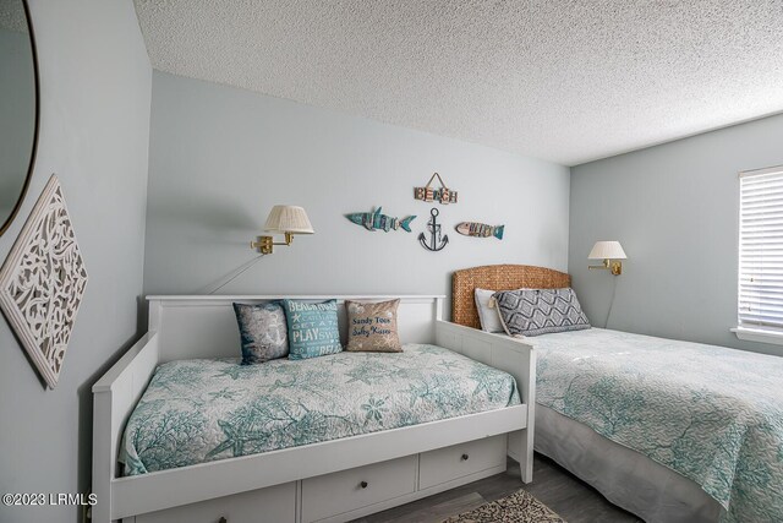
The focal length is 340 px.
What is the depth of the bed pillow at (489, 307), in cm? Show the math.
Edges: (483, 288), (493, 332)
Real size ≈ 39.2 cm
Size in pixels = sqrt((493 - 483)^2 + (332 - 288)^2) = 45 px
Distance from the camera = focal length * real size / size in pixels = 340 * 39.2 / 45 = 296.2 cm
